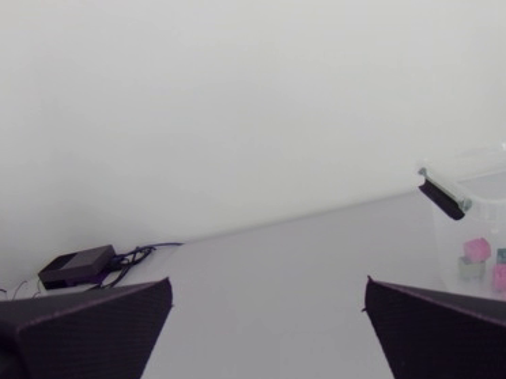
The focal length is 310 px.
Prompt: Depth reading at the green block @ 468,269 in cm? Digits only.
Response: 30.6

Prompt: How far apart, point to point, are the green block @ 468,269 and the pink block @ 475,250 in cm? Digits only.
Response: 4.0

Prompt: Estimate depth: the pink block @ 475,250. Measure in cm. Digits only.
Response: 27.9

